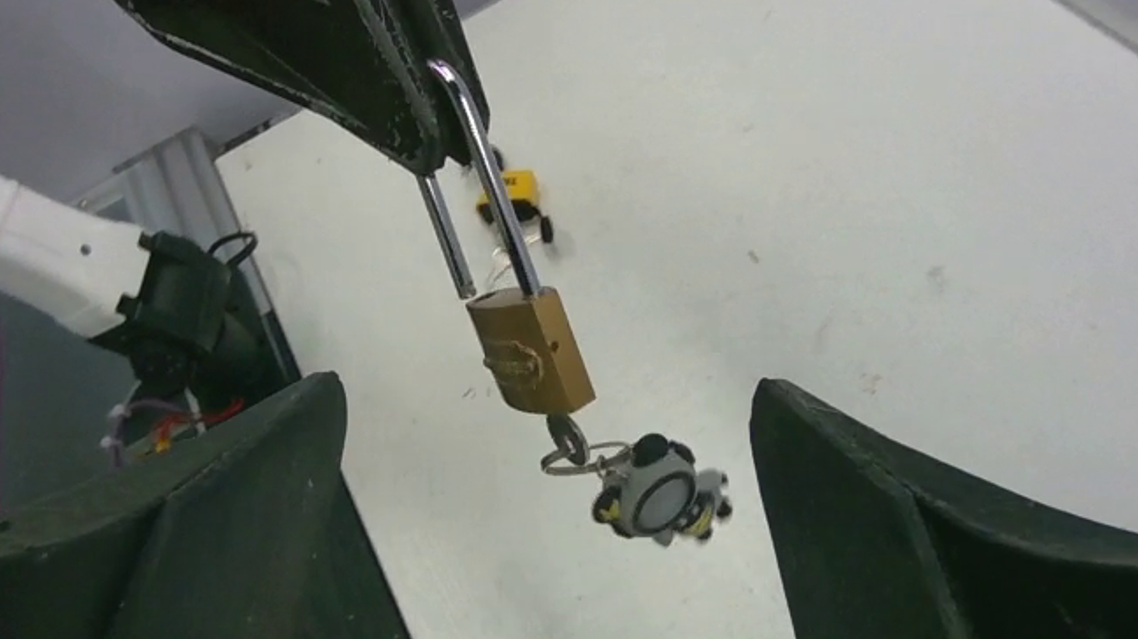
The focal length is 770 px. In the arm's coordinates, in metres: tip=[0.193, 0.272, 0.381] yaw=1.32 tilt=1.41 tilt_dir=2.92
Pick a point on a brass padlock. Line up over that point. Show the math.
Brass padlock: at (532, 358)
Spot straight below the gripper: (558, 415)
Error right in the picture ≈ -0.005 m
Error up in the picture ≈ 0.010 m
Picture right, in the arm's axes = (cos(yaw), sin(yaw)) = (cos(1.32), sin(1.32)) = (0.248, 0.969)
Picture up, in the arm's axes = (-sin(yaw), cos(yaw)) = (-0.969, 0.248)
Move = error right · picture right + error up · picture up = -0.005 · (0.248, 0.969) + 0.010 · (-0.969, 0.248) = (-0.011, -0.002) m
Goal = tip + move = (0.193, 0.272) + (-0.011, -0.002) = (0.182, 0.270) m
Distance to move = √((-0.011)² + (-0.002)²) = 0.011 m
Lined up to begin with (within 0.02 m)? 0.011 < 0.02, so yes
